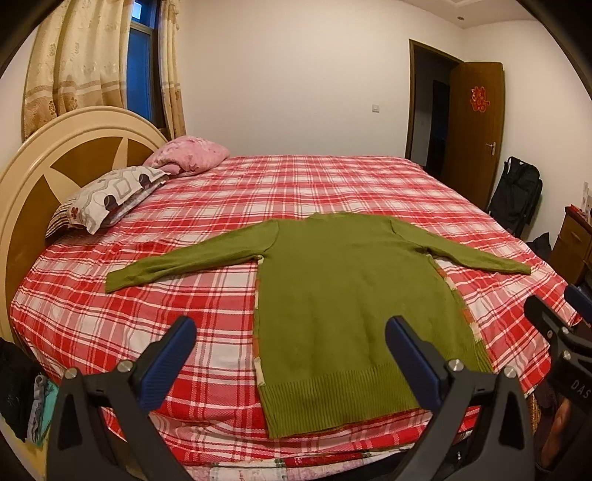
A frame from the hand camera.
Operator: For this image, determine the depth of the green knitted sweater at [348, 296]. A rough figure will do.
Robot: The depth is 392 millimetres.
Operator: camera to the spot at pixel [205, 405] distance pls
A rough figure will do.
Robot: Around 248 millimetres.
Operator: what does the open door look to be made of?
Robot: Wood, by the look of it.
Operator: What's the spatial distance between the red plaid bed at [212, 345] and the spot at pixel [340, 238]? A rough figure will do.
Robot: Close to 390 millimetres.
Operator: What distance is the spot at pixel [258, 208] from the camera at? A rough figure will do.
Robot: Estimated at 715 millimetres.
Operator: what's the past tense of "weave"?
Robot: The past tense of "weave" is usually "wove".
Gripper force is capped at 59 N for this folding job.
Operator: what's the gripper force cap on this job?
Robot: The gripper force is capped at 59 N.
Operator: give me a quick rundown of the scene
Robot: It's a bedroom with a green sweater laid out flat, sleeves spread, on a bed with a red and white plaid cover. There are pillows by the curved headboard, a curtained window on the left and an open brown door at the back. Dark gripper fingers with blue pads show along the bottom and right edges.
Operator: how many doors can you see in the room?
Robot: I can see one door.
